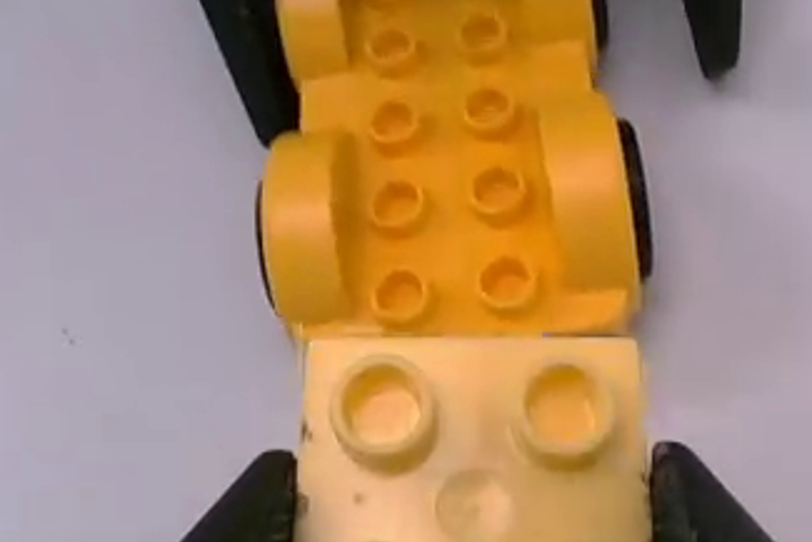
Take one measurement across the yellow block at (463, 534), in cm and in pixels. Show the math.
Actual size ≈ 3.1 cm
Edge pixels: (296, 534), (648, 534)
Size in the image = 648 - 296 = 352 px
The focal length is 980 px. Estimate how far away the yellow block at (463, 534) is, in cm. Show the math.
Distance from the camera = focal length · actual size / size in the image = 980 · 3.1 / 352 = 8.6 cm
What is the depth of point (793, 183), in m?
0.174
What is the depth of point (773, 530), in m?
0.143
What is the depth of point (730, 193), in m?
0.174
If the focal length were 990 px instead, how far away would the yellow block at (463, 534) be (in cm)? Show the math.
Distance from the camera = focal length · actual size / size in the image = 990 · 3.1 / 352 = 8.7 cm
